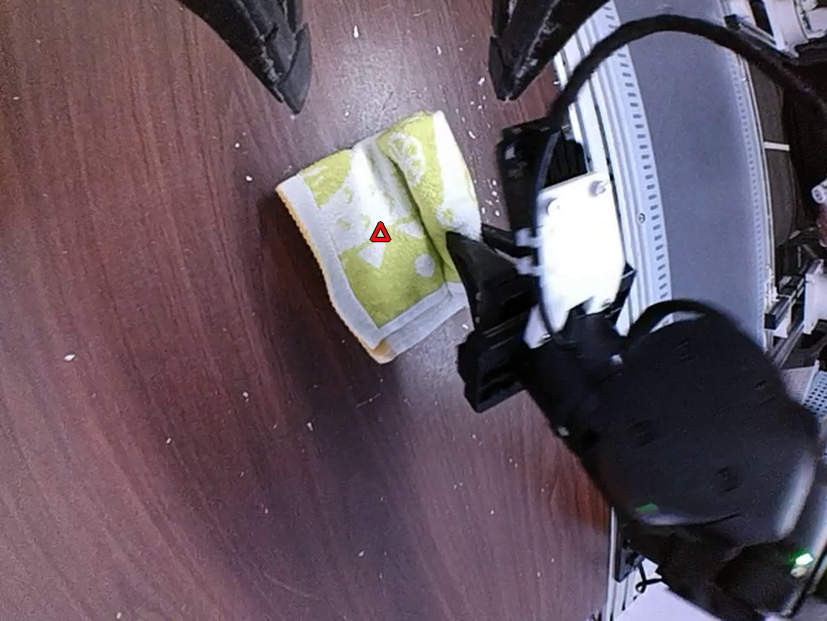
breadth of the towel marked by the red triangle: 4.1 inches
